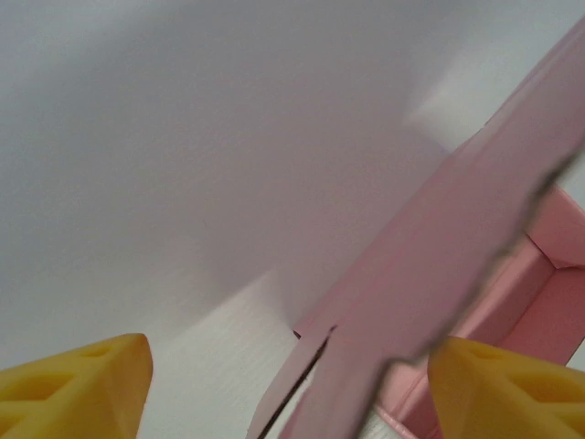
<question>How far is the spot at pixel (x=250, y=195) from where the picture was taken? Round it. Spell it out.</question>
<answer>Eight inches.</answer>
<question>depth of the spot at pixel (x=141, y=236)
Round it. Spell it out.</question>
<answer>Eight inches.</answer>
<question>How far off is the spot at pixel (x=104, y=191) from whoever took this picture? Round it. Spell it out.</question>
<answer>Eight inches.</answer>
<question>I'm trying to figure out if the spot at pixel (x=239, y=273) or the spot at pixel (x=497, y=43) is closer to the camera. Which?</question>
<answer>The spot at pixel (x=239, y=273).</answer>
<question>How far is the spot at pixel (x=141, y=83) located from the spot at pixel (x=497, y=43)? Round it. Spell it out.</question>
<answer>Ten inches.</answer>
